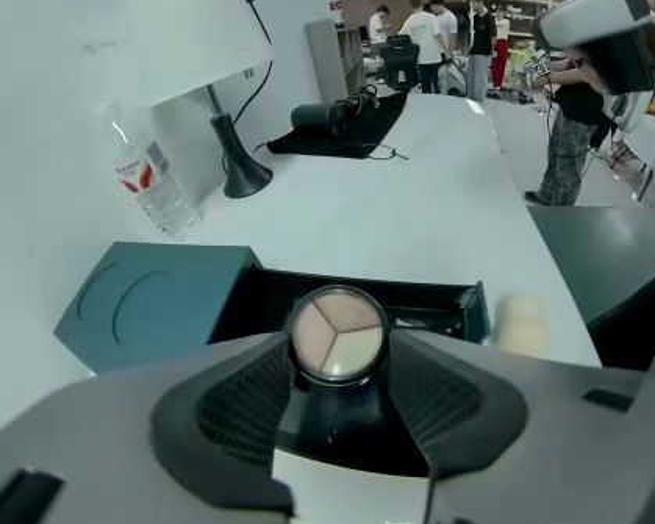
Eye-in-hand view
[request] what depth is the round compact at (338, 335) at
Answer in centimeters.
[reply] 10.9 centimetres
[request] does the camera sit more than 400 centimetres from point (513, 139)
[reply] no
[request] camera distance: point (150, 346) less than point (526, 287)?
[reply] yes
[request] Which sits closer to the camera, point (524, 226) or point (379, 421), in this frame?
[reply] point (379, 421)
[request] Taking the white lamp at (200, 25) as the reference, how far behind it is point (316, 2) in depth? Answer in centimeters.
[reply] 58.7 centimetres
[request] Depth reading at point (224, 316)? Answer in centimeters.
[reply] 17.8 centimetres
